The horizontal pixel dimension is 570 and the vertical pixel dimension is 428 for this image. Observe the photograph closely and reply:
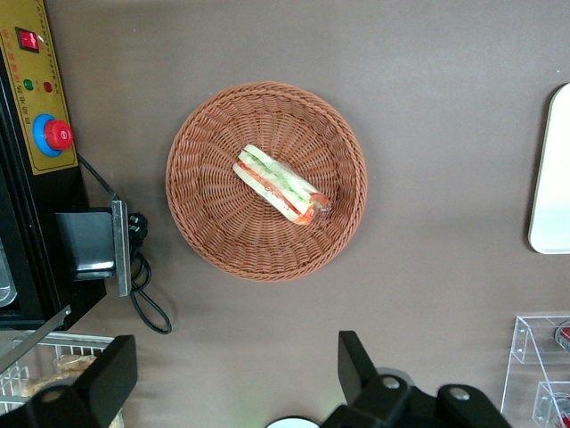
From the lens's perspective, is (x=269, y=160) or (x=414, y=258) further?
(x=414, y=258)

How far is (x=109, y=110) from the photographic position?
53.1 cm

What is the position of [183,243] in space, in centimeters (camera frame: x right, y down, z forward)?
(-17.7, 4.3, 59.0)

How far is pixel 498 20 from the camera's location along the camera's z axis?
47.8 centimetres

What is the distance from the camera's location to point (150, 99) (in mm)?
524

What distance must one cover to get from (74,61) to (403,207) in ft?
1.815

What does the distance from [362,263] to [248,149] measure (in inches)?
10.61

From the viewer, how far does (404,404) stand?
99mm

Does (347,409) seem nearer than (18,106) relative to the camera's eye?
Yes

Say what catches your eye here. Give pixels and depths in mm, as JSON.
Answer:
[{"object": "red button", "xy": [50, 134], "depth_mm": 463}, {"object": "sandwich", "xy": [280, 185], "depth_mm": 453}, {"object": "cream tray", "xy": [554, 169], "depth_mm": 528}, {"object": "round reddish-brown basket", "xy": [205, 223], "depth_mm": 550}]

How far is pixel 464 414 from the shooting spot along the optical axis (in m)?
0.092

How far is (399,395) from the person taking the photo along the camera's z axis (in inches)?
3.90

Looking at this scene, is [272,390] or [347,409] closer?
[347,409]

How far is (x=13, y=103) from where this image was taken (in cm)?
41.9

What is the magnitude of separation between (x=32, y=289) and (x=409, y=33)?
634 mm

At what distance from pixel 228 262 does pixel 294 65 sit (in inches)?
12.31

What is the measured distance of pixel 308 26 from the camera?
0.489m

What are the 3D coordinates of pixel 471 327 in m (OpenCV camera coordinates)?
(0.330, 0.196, 0.617)
